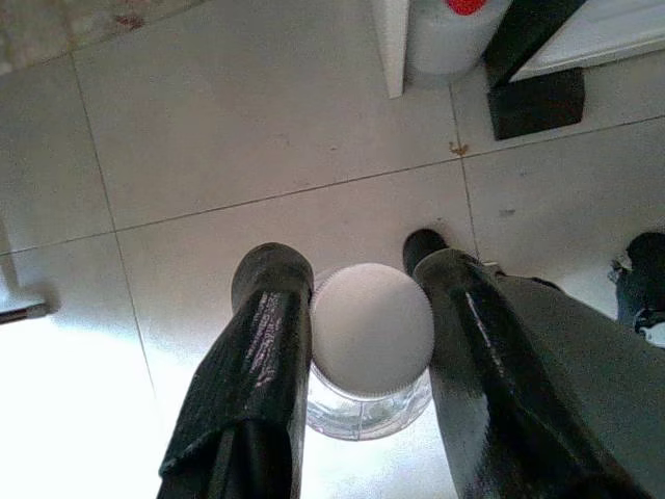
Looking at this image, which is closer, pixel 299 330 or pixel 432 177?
pixel 299 330

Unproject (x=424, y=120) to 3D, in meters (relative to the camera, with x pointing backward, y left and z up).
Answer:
(-0.618, -0.130, 0.186)

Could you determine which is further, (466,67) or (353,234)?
(353,234)

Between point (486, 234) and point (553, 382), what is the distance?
59.3 centimetres

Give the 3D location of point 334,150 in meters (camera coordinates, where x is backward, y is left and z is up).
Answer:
(-0.641, 0.003, 0.147)

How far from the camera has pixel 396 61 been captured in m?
0.46

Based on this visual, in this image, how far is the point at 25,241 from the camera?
752 millimetres

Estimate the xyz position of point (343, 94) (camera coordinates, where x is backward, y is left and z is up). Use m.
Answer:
(-0.630, -0.011, 0.228)

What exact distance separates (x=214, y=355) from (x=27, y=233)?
866 mm

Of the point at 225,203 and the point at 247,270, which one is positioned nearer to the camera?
the point at 247,270

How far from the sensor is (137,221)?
711 mm

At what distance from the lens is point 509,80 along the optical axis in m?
0.55

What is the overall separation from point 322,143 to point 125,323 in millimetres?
466

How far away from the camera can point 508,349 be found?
65 mm

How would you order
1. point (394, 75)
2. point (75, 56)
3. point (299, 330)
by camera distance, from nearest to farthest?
point (299, 330), point (394, 75), point (75, 56)

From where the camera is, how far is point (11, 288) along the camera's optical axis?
76.8 centimetres

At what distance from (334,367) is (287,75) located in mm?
630

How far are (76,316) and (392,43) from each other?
0.70 m

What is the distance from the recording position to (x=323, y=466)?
709 millimetres

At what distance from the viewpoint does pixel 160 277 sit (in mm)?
716

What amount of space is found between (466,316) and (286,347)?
0.03m

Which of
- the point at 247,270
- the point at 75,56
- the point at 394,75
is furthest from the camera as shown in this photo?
the point at 75,56

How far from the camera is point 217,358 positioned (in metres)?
0.07
